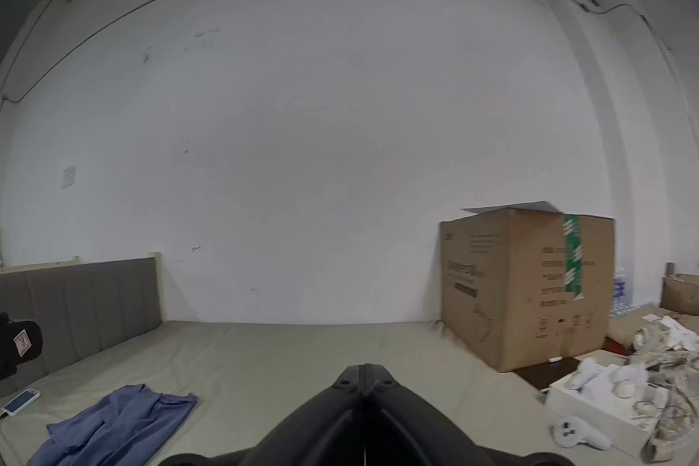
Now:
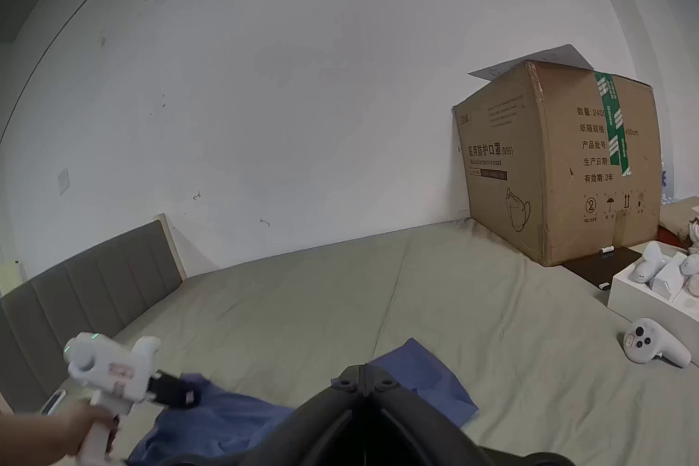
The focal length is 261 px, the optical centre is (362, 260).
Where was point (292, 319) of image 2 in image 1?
[282, 390]
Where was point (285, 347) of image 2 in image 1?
[278, 413]
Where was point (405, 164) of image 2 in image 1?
[390, 266]
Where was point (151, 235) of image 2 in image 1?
[144, 269]
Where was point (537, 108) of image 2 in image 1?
[510, 247]
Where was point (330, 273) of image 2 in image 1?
[313, 354]
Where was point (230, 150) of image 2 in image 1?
[239, 216]
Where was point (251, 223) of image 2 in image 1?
[242, 288]
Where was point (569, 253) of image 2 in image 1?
[521, 362]
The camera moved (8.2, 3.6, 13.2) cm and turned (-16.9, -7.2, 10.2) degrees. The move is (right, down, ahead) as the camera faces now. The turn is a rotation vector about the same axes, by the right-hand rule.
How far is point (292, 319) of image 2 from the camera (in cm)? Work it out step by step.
Same point in image 1: (282, 390)
Lens distortion: too large to triangulate
Estimated depth: about 58.3 cm
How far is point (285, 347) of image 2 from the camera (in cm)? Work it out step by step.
Same point in image 1: (278, 413)
Lens distortion: too large to triangulate
Estimated depth: about 48.3 cm
